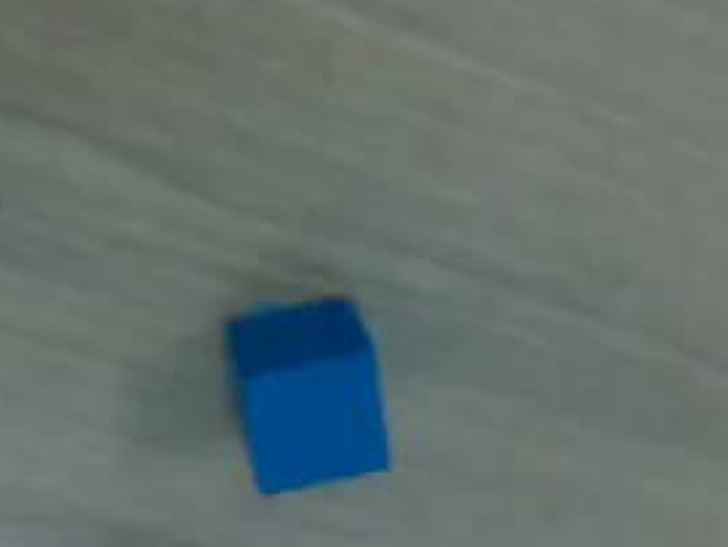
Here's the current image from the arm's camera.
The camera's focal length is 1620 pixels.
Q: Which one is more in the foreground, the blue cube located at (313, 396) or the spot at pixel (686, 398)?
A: blue cube located at (313, 396)
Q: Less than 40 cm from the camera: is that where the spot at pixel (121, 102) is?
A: Yes
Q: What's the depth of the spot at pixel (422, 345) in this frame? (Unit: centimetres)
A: 32.3
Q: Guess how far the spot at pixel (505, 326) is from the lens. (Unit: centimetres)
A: 32.5
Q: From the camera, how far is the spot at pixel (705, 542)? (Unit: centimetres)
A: 35.5
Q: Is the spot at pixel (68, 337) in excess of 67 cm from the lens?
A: No
